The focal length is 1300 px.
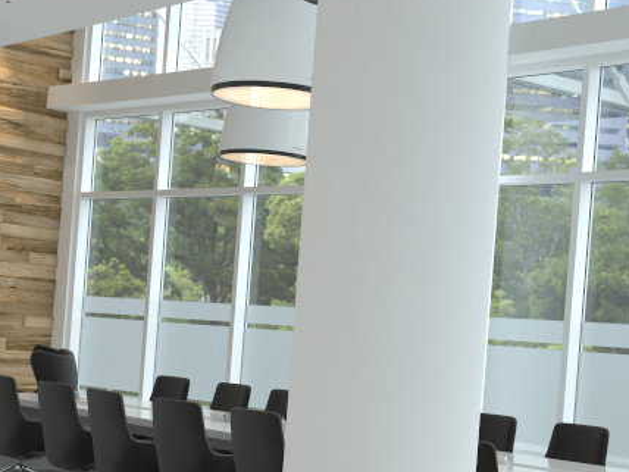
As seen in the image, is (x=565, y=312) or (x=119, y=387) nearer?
(x=565, y=312)

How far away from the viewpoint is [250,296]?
15.7 m

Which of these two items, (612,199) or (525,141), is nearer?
(612,199)

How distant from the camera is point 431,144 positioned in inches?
165

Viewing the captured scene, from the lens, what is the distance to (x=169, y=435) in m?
8.82

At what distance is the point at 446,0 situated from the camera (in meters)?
4.23

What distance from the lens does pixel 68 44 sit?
18.1 meters

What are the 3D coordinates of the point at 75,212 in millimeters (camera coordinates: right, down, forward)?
(-3254, -311, 17828)

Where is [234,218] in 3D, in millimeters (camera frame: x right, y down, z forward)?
(-980, -207, 16016)

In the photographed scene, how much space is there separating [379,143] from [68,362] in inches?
372

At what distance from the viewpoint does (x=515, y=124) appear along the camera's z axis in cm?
1320

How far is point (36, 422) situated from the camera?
10.4m

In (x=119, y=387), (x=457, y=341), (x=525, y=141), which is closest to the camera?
(x=457, y=341)

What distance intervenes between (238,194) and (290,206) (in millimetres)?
843

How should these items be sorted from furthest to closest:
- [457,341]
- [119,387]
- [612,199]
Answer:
[119,387] > [612,199] > [457,341]

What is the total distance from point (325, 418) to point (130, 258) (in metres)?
13.3

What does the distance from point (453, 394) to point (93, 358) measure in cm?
1384

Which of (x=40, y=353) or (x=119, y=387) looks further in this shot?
(x=119, y=387)

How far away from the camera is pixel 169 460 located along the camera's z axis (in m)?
8.85

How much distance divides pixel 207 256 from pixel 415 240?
12.2m

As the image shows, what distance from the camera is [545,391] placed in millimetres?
12541

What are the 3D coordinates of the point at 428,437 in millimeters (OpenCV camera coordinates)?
(365, 645, 4137)

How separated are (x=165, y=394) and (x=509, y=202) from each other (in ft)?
12.9
